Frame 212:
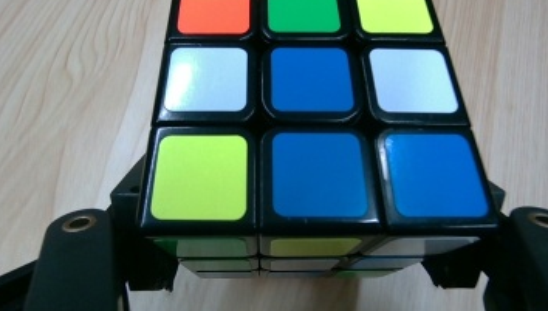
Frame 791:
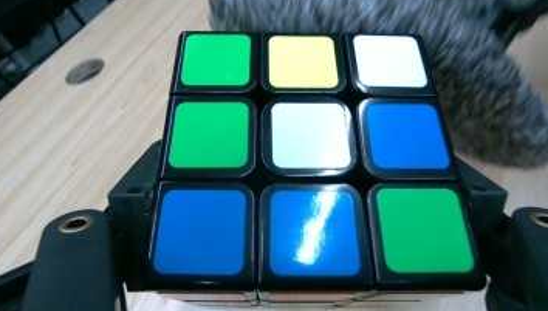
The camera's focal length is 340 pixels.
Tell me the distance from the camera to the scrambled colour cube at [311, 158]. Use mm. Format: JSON {"estimate_mm": 77}
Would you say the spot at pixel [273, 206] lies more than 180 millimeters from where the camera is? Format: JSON {"estimate": false}
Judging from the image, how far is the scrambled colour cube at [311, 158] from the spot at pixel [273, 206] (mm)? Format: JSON {"estimate_mm": 14}
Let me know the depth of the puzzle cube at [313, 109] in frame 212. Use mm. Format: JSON {"estimate_mm": 67}
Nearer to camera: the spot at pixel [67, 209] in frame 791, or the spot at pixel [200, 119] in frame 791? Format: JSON {"estimate": "spot at pixel [200, 119] in frame 791"}
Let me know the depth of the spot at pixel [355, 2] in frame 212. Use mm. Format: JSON {"estimate_mm": 78}
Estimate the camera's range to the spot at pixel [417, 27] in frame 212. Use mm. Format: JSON {"estimate_mm": 76}
